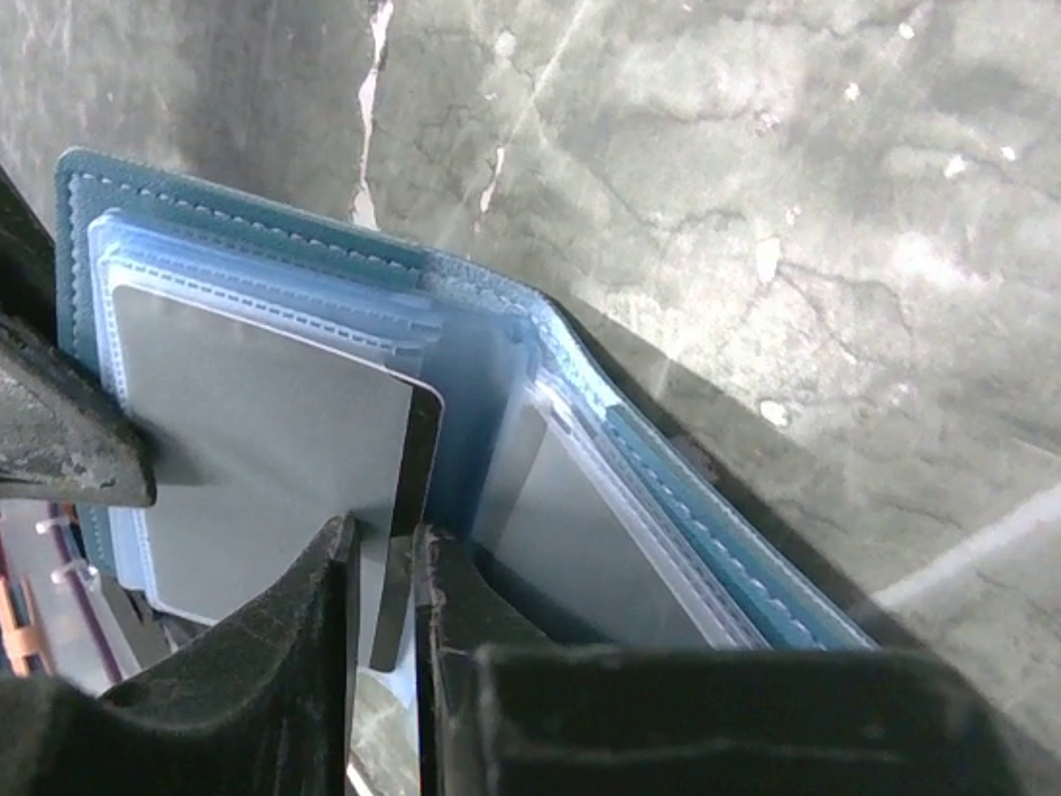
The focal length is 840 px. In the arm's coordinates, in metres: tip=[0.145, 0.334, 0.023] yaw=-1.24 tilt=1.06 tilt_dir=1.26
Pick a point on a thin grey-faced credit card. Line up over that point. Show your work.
Thin grey-faced credit card: at (291, 428)
Spot straight below the gripper: (391, 535)
Gap right in the picture ≈ -0.006 m
Gap up in the picture ≈ 0.021 m
Picture right, in the arm's axes = (cos(yaw), sin(yaw)) = (cos(-1.24), sin(-1.24)) = (0.325, -0.946)
Picture up, in the arm's axes = (-sin(yaw), cos(yaw)) = (0.946, 0.325)
Move = gap right * picture right + gap up * picture up = -0.006 * (0.325, -0.946) + 0.021 * (0.946, 0.325) = (0.018, 0.013) m
New position = tip + move = (0.145, 0.334) + (0.018, 0.013) = (0.163, 0.347) m
Distance to move = sqrt(0.018^2 + 0.013^2) = 0.022 m
Lined up to begin with (within 0.02 m)? 0.022 >= 0.02, so no
